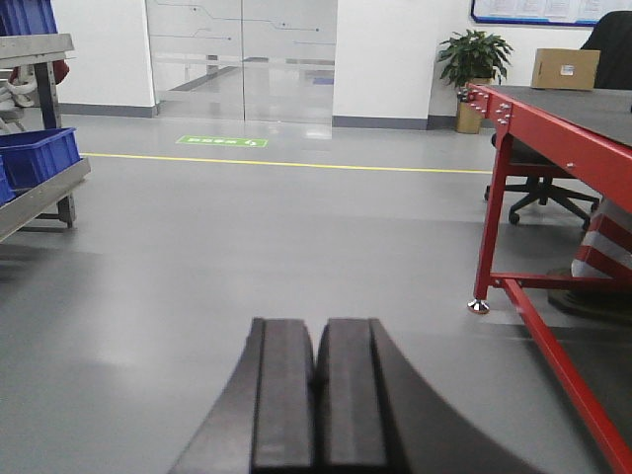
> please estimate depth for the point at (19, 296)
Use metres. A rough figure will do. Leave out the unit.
1.8
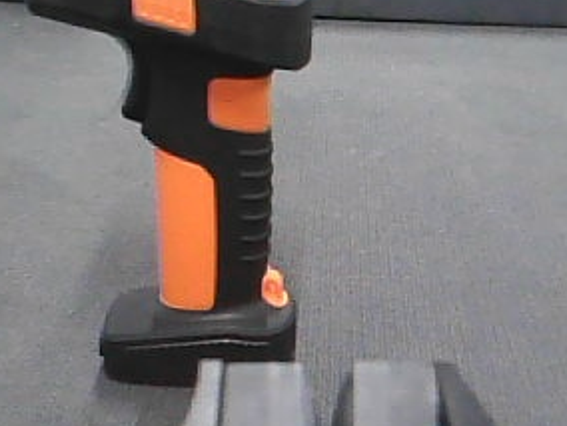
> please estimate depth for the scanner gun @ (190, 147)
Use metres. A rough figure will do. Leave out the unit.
0.4
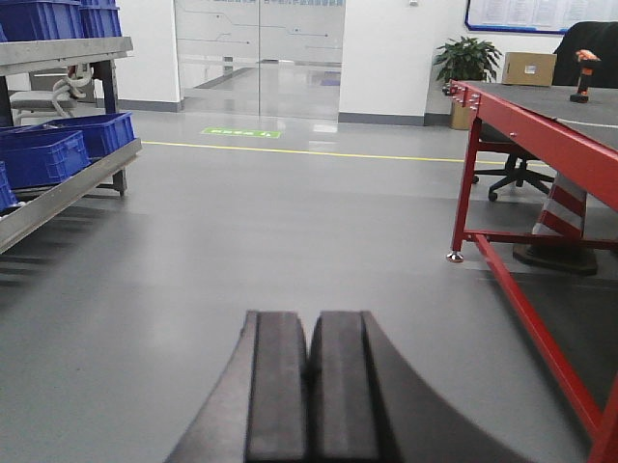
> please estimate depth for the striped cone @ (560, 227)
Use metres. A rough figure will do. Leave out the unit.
2.2
